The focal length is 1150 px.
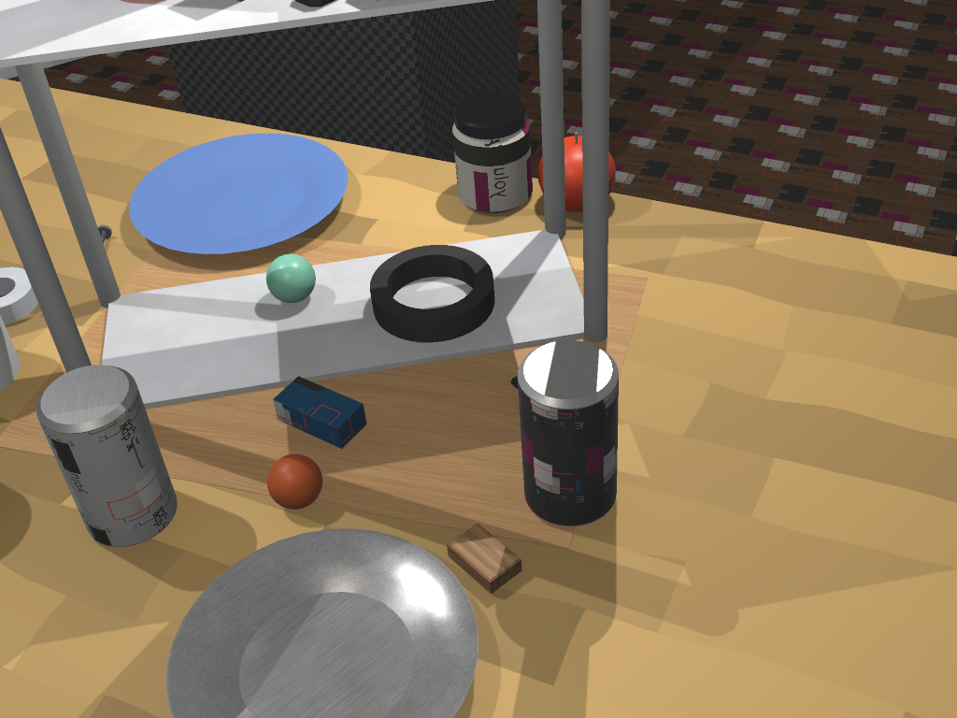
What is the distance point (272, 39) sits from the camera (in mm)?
2253

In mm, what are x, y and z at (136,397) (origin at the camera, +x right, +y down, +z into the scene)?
(-228, 26, 770)

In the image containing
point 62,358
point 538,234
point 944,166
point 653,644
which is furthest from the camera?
point 944,166

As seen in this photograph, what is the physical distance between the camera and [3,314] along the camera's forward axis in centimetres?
102.2

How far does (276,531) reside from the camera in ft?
2.708

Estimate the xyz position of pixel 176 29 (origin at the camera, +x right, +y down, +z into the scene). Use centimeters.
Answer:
(-19.5, -21.3, 74.6)

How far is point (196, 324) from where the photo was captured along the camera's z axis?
100.2cm

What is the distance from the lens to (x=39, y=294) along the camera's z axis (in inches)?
32.90

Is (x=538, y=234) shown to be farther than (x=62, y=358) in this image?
Yes

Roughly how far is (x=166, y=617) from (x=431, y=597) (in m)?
0.180

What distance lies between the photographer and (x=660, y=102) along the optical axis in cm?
308.7

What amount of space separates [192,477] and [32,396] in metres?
0.183

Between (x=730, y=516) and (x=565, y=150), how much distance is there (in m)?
0.406

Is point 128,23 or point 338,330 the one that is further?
point 338,330

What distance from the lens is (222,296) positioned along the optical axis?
1030 mm

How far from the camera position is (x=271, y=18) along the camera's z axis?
74.9cm

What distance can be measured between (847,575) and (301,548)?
366 mm
